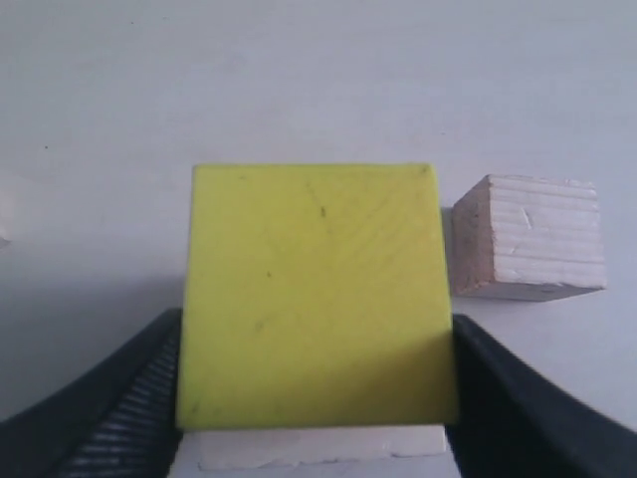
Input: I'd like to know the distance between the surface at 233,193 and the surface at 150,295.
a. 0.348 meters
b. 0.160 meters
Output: b
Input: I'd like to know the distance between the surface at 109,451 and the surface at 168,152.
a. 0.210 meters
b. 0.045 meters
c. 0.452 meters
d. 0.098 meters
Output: a
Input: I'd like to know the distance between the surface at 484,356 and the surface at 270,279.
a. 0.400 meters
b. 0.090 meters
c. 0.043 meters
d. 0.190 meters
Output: c
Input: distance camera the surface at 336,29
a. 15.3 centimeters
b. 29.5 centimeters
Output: b
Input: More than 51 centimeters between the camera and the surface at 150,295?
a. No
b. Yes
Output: a
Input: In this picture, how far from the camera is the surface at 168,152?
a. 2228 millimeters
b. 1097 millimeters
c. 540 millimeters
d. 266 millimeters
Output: d
